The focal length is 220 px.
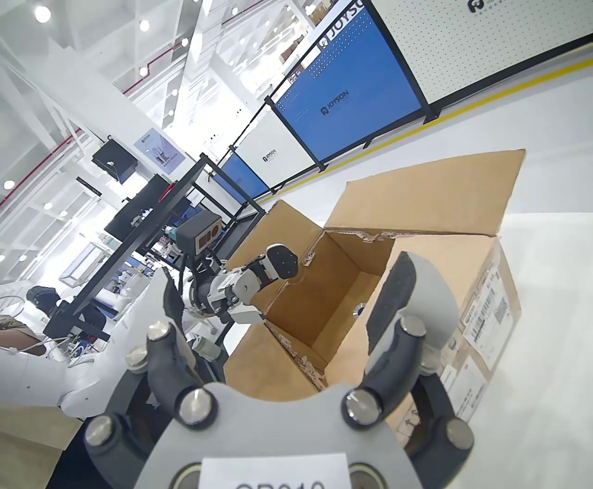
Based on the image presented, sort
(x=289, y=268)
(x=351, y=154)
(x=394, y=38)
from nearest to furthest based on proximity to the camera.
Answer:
(x=289, y=268) → (x=394, y=38) → (x=351, y=154)

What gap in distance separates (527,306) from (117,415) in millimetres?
436

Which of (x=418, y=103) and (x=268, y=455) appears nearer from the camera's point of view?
(x=268, y=455)

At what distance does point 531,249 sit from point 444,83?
217.7 centimetres

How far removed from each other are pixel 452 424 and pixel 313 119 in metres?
3.070

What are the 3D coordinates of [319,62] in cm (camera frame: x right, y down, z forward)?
(29.1, -182.3, 203.6)

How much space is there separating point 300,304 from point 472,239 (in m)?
0.320

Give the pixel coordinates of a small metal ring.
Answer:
(358,309)

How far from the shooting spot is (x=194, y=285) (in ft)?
1.128

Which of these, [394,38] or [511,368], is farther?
[394,38]

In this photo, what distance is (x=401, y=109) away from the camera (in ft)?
6.789

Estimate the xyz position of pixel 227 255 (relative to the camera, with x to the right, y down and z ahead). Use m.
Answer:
(-0.268, 0.031, 0.957)

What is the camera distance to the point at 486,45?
135.4 cm

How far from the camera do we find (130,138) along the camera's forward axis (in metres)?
3.550

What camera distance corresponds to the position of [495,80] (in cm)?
150.5

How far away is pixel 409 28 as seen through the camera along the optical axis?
150.1cm

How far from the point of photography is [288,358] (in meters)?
0.313

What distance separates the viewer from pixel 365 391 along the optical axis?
0.060 meters
